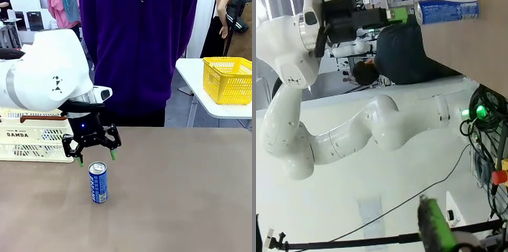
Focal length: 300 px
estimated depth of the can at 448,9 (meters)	0.6
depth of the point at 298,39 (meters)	0.6
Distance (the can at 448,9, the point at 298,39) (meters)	0.3
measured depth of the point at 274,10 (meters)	5.0
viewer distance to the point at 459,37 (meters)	0.7
